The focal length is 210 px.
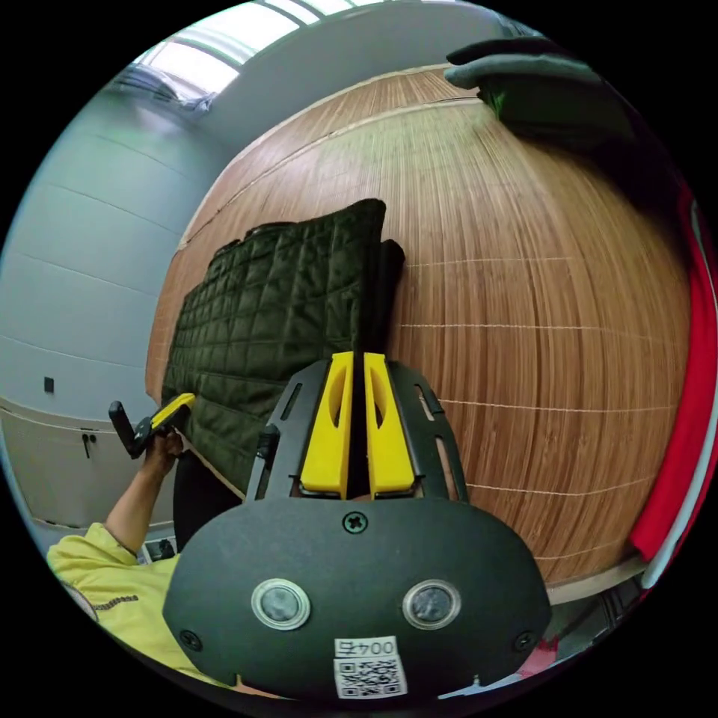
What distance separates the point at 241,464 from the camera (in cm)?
26.4

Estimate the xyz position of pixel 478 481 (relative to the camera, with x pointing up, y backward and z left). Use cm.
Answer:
(-11.4, -16.5, -11.6)

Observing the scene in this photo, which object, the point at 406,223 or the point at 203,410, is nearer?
the point at 406,223

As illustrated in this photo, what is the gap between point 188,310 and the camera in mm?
508

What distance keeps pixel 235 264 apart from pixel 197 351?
8.56 inches

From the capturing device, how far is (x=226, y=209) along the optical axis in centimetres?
64.7

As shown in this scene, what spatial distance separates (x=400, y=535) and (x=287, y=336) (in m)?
0.251

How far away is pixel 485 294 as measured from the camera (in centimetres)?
19.1

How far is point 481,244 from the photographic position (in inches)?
7.81

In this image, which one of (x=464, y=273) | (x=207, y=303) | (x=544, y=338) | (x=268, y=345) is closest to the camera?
(x=544, y=338)

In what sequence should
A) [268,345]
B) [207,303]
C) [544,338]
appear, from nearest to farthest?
[544,338], [268,345], [207,303]

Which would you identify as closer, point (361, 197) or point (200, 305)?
point (361, 197)

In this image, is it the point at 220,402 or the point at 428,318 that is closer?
the point at 428,318

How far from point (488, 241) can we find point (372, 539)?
0.286m

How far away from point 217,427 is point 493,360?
16.40 inches

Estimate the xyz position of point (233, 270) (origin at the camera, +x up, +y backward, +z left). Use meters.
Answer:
(0.200, -0.368, 0.269)

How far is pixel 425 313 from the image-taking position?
22.2 cm

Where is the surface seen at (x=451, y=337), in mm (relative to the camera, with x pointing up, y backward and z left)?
(28, -204, -96)

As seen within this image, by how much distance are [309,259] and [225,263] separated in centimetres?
29.0

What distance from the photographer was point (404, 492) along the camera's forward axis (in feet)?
0.200

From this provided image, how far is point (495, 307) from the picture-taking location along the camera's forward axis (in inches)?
7.28

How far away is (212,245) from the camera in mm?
603

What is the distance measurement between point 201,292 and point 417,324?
0.590 m
